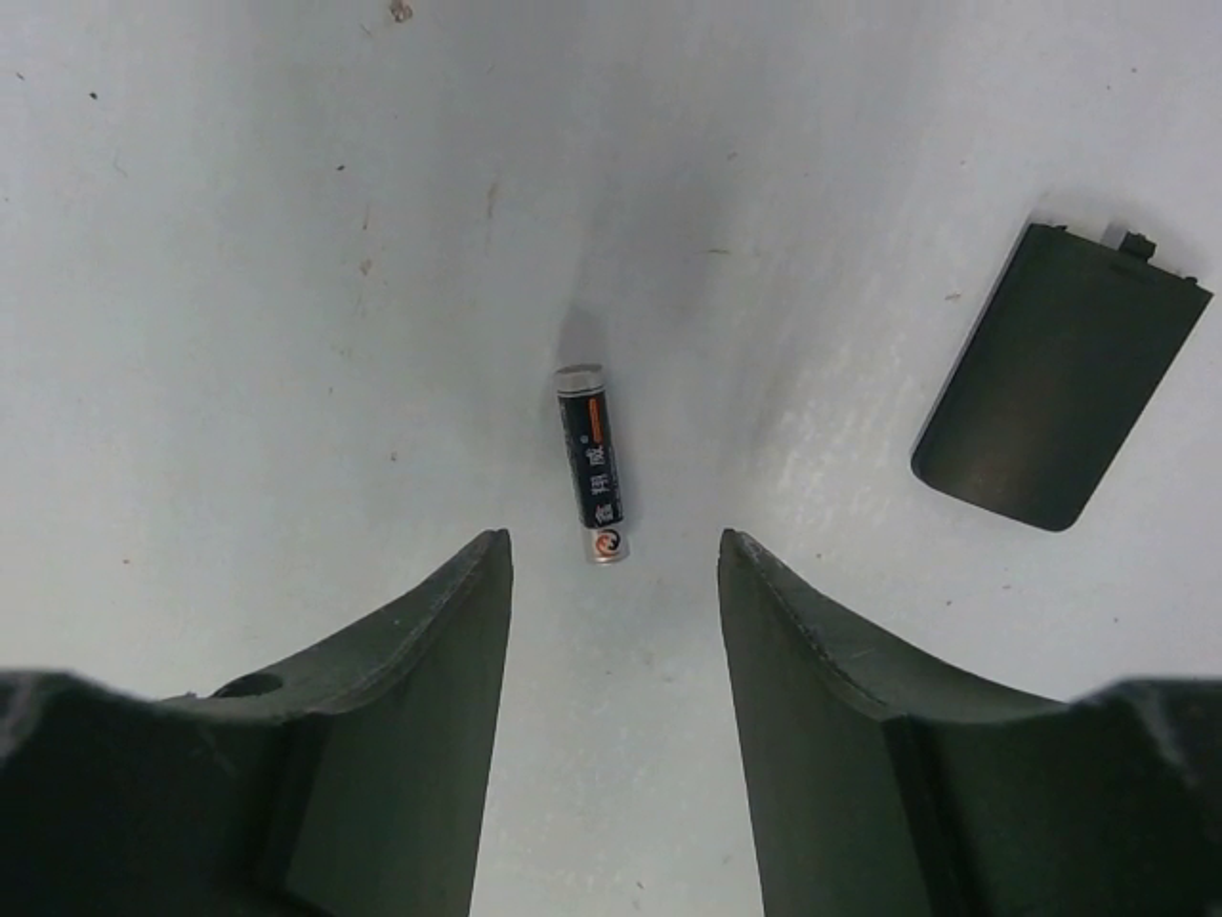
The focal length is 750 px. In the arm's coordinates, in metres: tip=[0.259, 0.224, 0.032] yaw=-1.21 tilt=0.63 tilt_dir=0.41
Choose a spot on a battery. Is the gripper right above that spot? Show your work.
Battery: pixel (579, 383)
Going straight down, the gripper lands at: (616, 524)
Offset right in the picture ≈ -0.007 m
Offset up in the picture ≈ 0.032 m
Picture right, in the arm's axes = (cos(yaw), sin(yaw)) = (cos(-1.21), sin(-1.21)) = (0.353, -0.936)
Picture up, in the arm's axes = (-sin(yaw), cos(yaw)) = (0.936, 0.353)
Move = offset right * picture right + offset up * picture up = -0.007 * (0.353, -0.936) + 0.032 * (0.936, 0.353) = (0.027, 0.018) m
New position = tip + move = (0.259, 0.224) + (0.027, 0.018) = (0.286, 0.242) m
Distance to move = sqrt(0.027^2 + 0.018^2) = 0.032 m
Lined up (within 0.02 m)? 0.032 >= 0.02, so no
